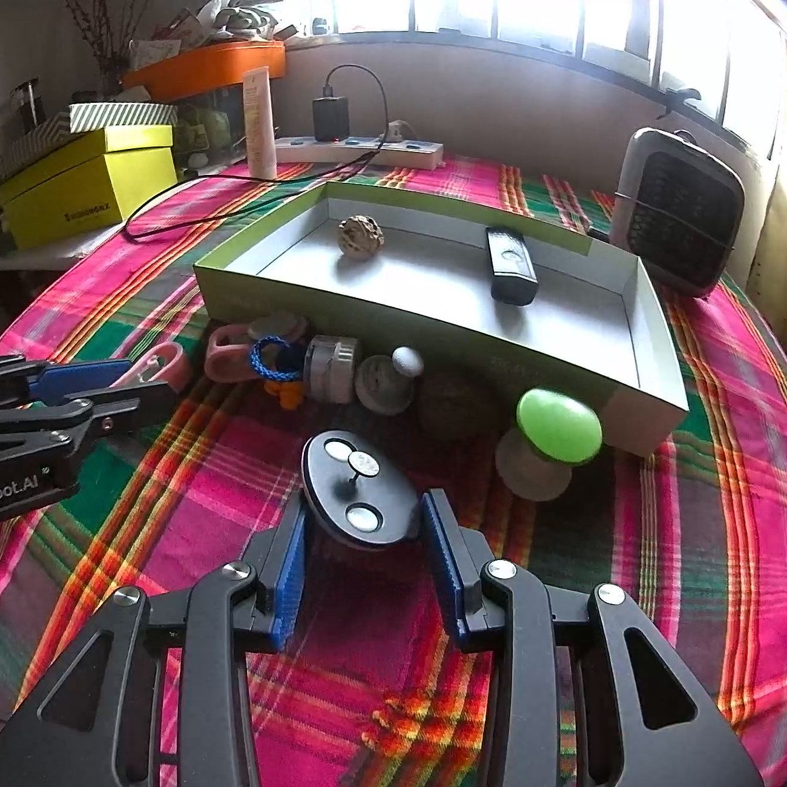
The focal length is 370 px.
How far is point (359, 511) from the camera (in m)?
0.11
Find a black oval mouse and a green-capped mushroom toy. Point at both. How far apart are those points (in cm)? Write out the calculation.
Black oval mouse: pixel (361, 498), depth ~ 11.1 cm
Green-capped mushroom toy: pixel (556, 435), depth ~ 11.1 cm
Offset across the image ~ 6.7 cm
Depth offset = 11.1 - 11.1 = 0.0 cm
Total distance = sqrt(offset across the image**2 + depth offset**2) = sqrt(6.7**2 + 0.0**2) = 6.7 cm
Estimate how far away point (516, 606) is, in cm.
6.5
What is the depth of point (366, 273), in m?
0.22
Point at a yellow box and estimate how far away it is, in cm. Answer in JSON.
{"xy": [92, 181], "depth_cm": 29.7}
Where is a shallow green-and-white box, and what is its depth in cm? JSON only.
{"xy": [594, 337], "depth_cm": 18.4}
